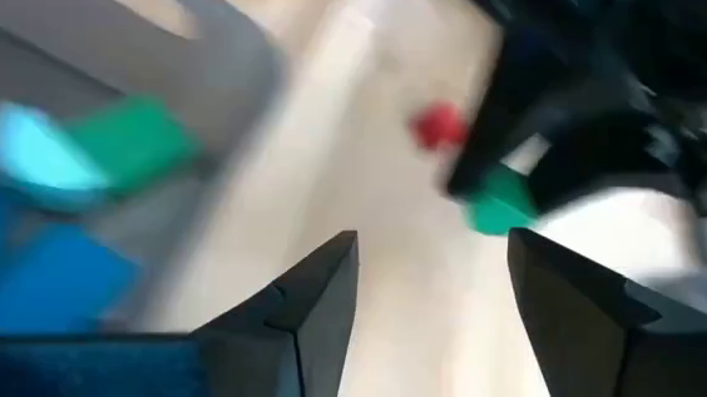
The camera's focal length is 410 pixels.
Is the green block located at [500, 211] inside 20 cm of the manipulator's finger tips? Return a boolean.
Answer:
True
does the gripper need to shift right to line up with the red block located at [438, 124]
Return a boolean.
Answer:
True
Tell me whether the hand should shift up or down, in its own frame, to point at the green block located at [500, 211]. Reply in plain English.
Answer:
In the gripper's own frame, the vertical direction toward the green block located at [500, 211] is down.
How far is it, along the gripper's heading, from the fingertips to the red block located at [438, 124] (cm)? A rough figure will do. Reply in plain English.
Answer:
Ignoring sideways offset, the red block located at [438, 124] is ahead of the fingertips along the tool axis by 19 cm.
